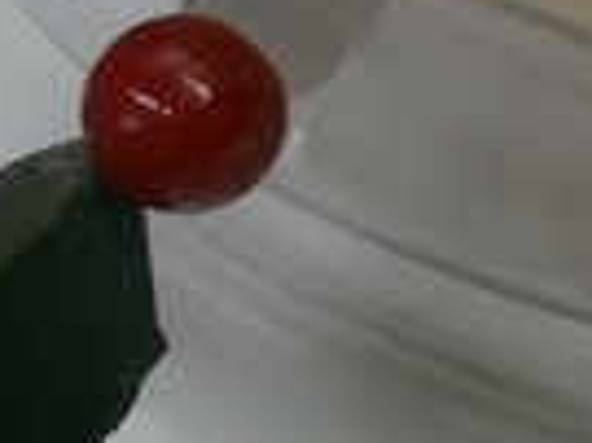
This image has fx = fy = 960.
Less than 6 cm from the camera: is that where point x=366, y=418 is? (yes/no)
No.
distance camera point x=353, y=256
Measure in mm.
About 141 mm.
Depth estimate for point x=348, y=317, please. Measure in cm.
About 13.6 cm.
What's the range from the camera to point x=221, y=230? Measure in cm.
About 14.9 cm.
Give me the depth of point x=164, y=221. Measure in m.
About 0.152 m.
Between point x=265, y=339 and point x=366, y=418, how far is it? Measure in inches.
About 0.7 in.
